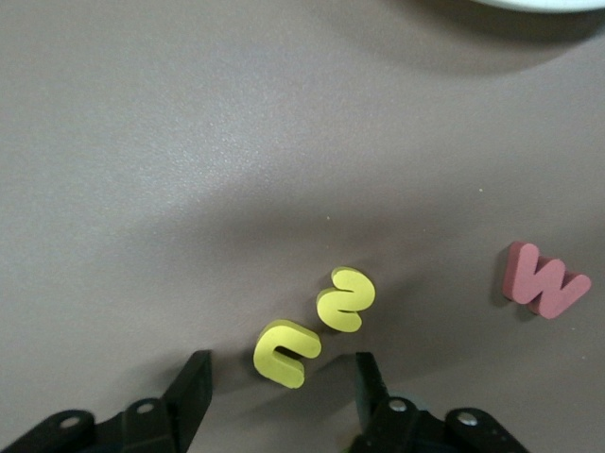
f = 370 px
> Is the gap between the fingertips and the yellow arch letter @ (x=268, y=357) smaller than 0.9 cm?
No.
